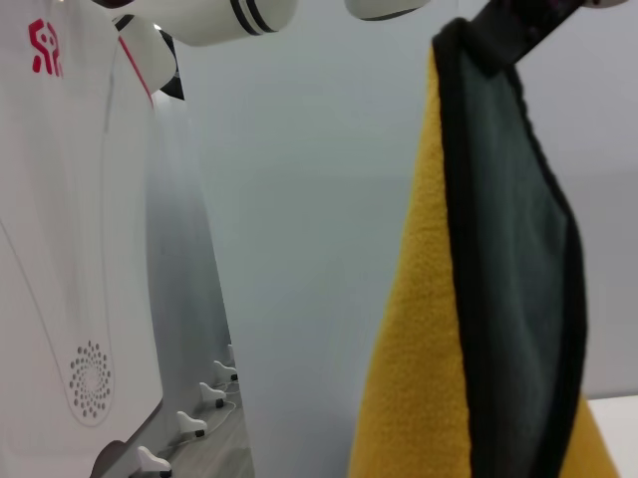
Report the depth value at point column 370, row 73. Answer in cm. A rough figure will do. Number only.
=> 85
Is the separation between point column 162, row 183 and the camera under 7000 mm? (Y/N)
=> Y.
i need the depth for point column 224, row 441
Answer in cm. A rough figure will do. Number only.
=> 270
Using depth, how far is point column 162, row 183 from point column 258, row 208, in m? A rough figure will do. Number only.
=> 2.27
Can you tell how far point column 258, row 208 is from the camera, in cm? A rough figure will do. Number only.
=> 90
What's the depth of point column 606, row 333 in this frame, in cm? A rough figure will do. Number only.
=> 85
